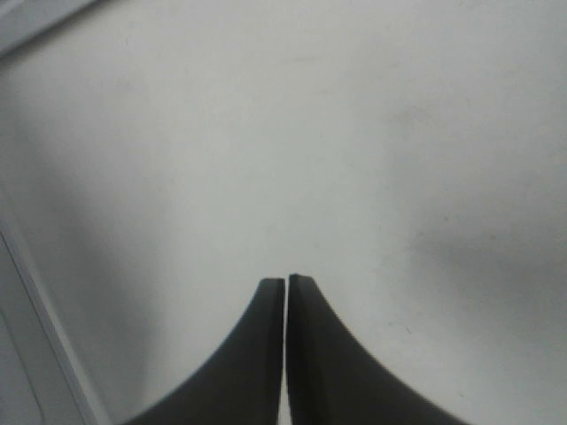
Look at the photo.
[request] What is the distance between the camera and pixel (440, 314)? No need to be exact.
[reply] 7in
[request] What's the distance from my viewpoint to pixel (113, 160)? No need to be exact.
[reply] 11in
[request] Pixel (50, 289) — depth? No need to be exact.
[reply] 12in
